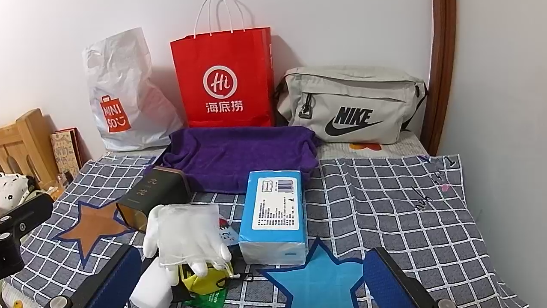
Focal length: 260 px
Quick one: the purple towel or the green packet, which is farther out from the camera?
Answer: The purple towel.
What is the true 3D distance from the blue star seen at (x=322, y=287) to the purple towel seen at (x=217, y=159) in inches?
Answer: 14.9 in.
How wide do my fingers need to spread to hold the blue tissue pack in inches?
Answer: 3.5 in.
